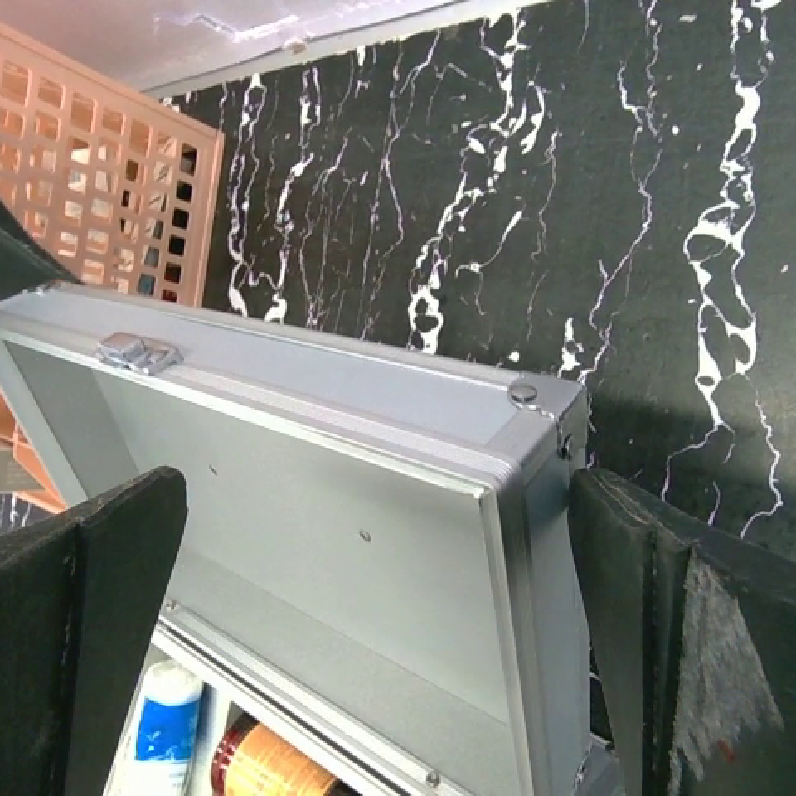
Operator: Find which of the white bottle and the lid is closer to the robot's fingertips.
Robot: the lid
